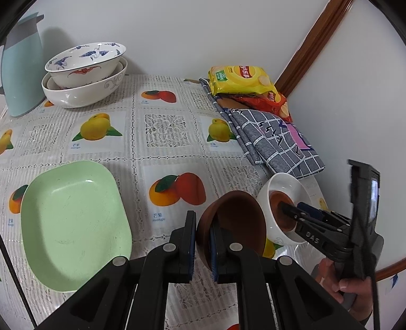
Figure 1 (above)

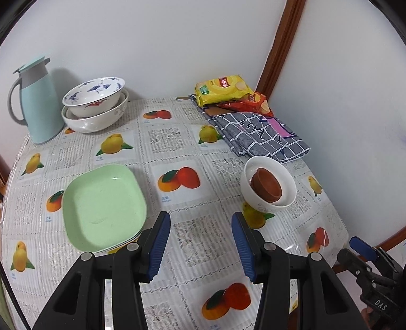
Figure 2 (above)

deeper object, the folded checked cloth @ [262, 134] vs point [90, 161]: folded checked cloth @ [262, 134]
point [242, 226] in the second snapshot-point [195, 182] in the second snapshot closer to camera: point [242, 226] in the second snapshot
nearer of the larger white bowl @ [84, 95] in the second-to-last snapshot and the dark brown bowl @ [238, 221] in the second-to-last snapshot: dark brown bowl
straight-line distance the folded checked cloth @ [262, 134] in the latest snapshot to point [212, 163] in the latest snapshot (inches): 8
